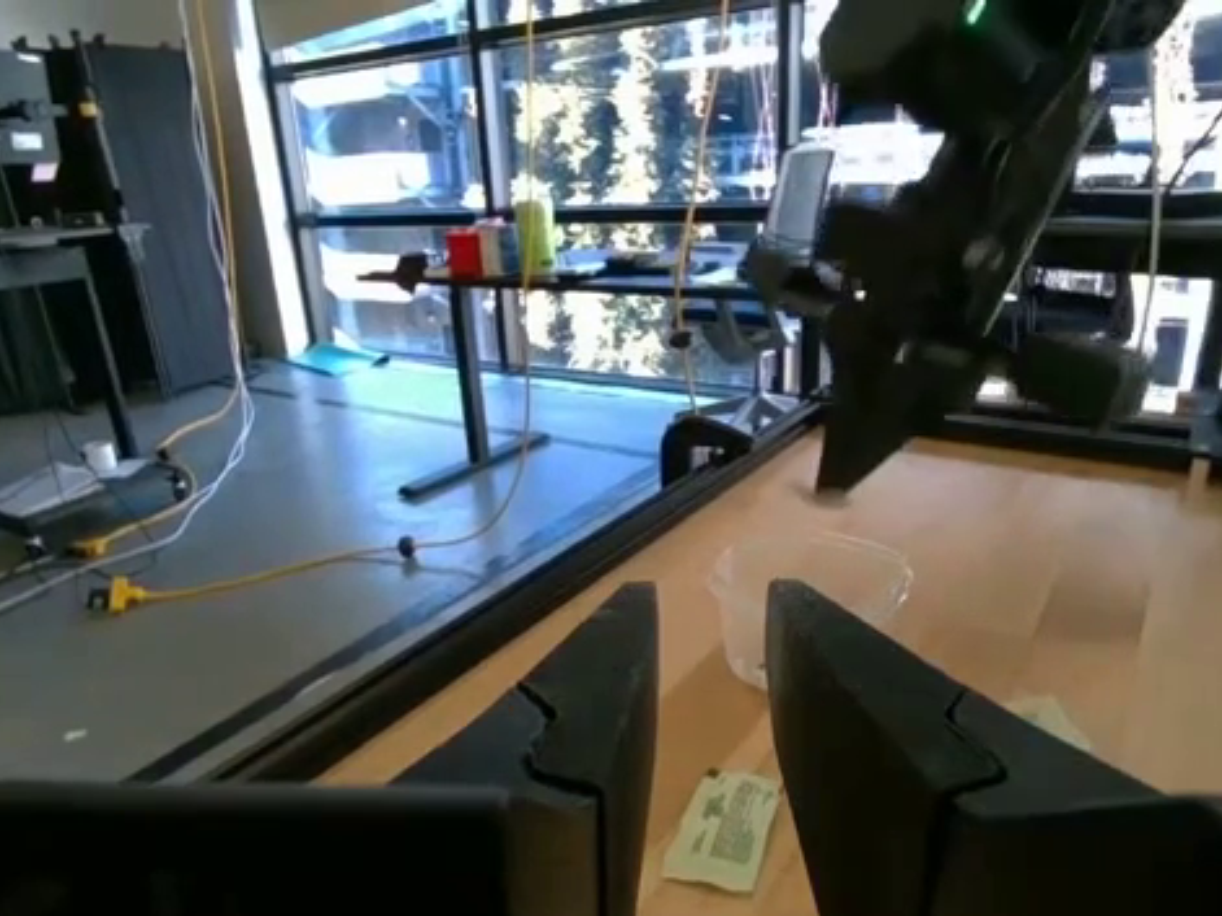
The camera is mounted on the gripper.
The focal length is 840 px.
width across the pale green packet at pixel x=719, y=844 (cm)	3.3
